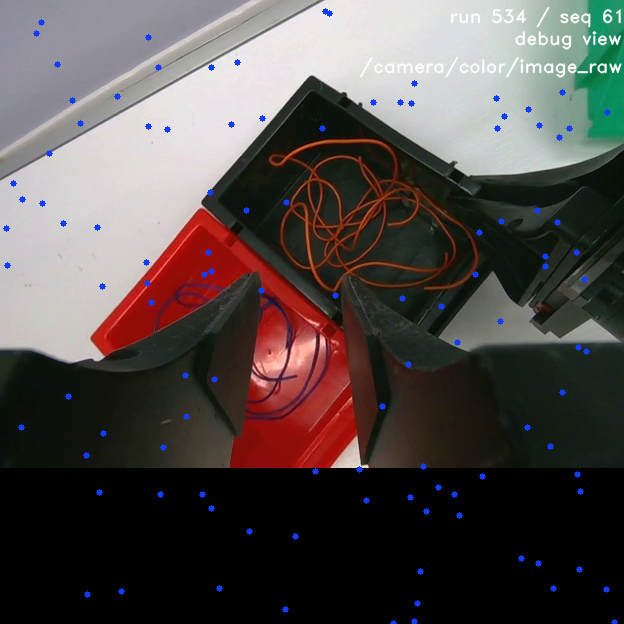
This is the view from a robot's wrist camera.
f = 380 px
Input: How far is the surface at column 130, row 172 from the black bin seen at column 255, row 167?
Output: 18.5 cm
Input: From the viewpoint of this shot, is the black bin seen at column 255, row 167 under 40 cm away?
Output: yes
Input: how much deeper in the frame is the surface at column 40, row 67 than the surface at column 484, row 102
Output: 5.8 cm
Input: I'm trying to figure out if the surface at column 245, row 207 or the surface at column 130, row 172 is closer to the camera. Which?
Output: the surface at column 245, row 207
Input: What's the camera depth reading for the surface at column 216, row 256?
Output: 29.6 cm
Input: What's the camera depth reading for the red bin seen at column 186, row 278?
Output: 28.8 cm
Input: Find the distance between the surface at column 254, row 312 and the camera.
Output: 14.1 cm
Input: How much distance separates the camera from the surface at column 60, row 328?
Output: 37.1 cm
